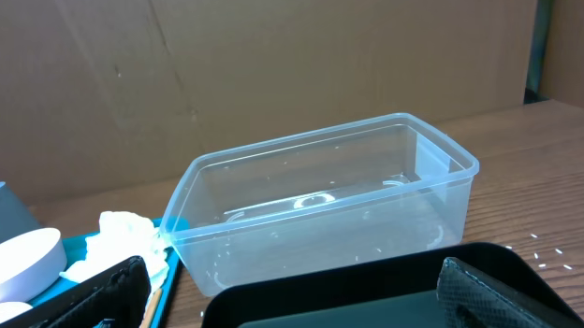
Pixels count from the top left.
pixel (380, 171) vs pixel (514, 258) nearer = pixel (514, 258)
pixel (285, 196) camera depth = 18.5 inches
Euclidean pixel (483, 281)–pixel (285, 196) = 15.8 inches
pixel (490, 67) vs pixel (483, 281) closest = pixel (483, 281)
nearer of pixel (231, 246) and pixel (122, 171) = pixel (231, 246)
